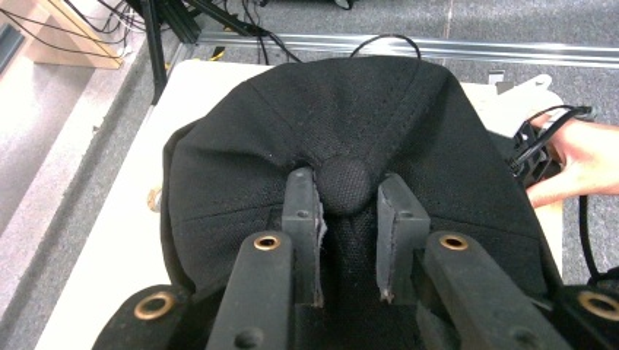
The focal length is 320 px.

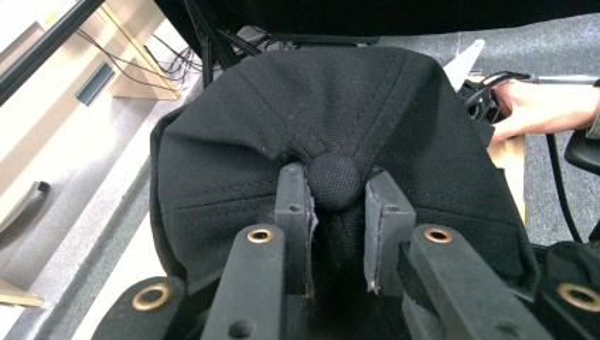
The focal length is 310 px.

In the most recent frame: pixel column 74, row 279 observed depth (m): 1.33
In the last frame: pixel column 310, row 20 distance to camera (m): 1.50
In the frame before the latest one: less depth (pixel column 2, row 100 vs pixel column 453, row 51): pixel column 453, row 51
